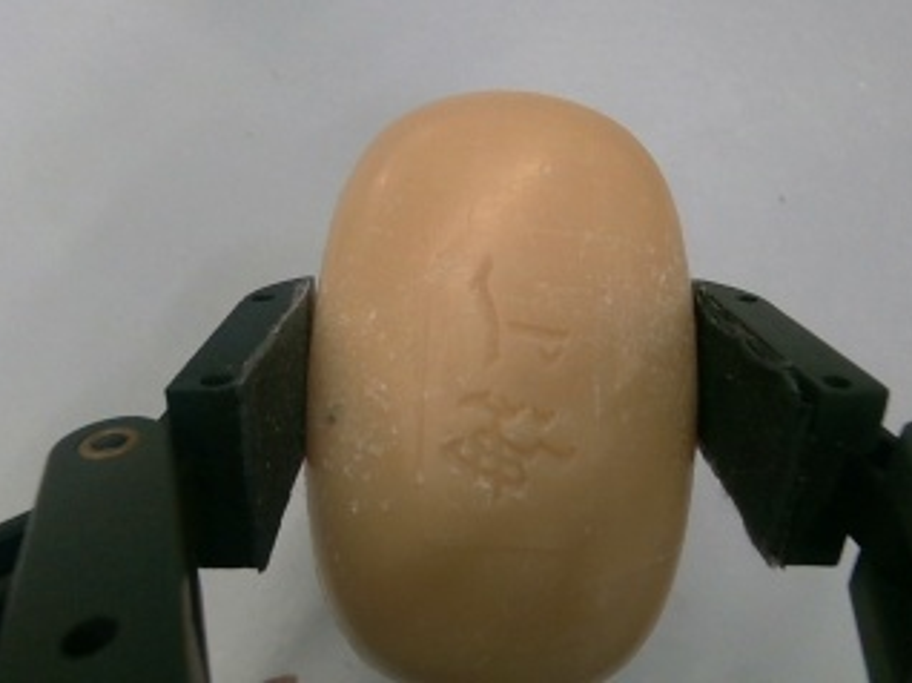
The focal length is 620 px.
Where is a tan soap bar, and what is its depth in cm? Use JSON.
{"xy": [503, 391], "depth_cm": 8.3}
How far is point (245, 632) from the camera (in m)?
0.144
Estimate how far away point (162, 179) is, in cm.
16.5
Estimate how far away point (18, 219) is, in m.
0.162
